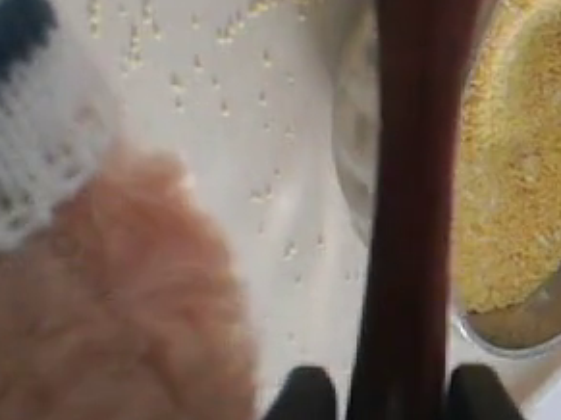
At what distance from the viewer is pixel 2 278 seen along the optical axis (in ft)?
0.34

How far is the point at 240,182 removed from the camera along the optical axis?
0.25 meters

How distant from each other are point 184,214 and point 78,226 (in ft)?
0.05

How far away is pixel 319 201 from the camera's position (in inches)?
10.79

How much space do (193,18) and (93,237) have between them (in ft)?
0.40

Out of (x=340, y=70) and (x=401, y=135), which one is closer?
(x=401, y=135)

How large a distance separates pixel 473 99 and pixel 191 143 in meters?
0.07

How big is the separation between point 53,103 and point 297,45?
5.69 inches

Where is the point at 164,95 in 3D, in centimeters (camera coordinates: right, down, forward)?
(-2.6, -2.7, 22.4)

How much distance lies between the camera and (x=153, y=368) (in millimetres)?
109

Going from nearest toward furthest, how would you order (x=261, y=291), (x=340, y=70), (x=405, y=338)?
(x=405, y=338), (x=340, y=70), (x=261, y=291)

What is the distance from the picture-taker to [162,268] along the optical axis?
0.11 m

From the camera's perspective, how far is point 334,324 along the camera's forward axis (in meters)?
0.30

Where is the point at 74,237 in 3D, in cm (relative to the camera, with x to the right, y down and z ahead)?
(-2.2, 0.3, 10.7)

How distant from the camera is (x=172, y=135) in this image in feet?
0.75

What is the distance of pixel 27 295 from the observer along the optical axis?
104 mm

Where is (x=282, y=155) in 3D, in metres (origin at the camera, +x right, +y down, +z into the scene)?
(0.001, -0.015, 0.257)

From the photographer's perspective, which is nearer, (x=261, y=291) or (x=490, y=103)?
(x=490, y=103)

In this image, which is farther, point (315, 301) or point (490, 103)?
point (315, 301)

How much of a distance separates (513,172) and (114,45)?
0.12 m

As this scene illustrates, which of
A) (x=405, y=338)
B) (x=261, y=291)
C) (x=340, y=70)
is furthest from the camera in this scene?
(x=261, y=291)

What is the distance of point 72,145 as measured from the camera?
109 mm
